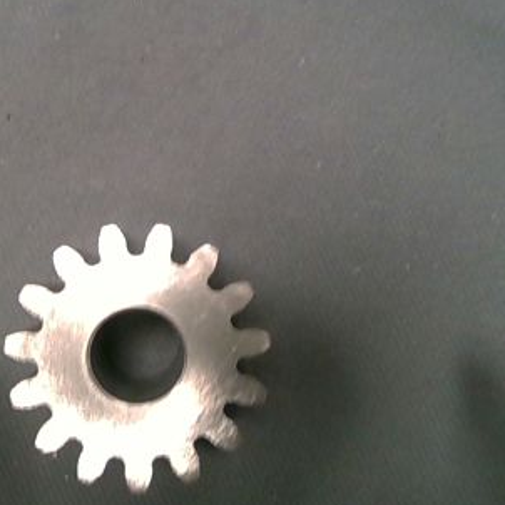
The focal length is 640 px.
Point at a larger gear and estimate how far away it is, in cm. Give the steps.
Pixel: (136, 433)
Edge pixels: (137, 255), (137, 490)
Apparent size = 490 - 255 = 235 px
Real size ≈ 3.7 cm
Depth = focal length × real size / apparent size = 640 × 3.7 / 235 = 10.1 cm
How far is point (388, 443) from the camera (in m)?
0.125
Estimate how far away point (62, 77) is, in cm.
13.2
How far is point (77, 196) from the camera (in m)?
0.130
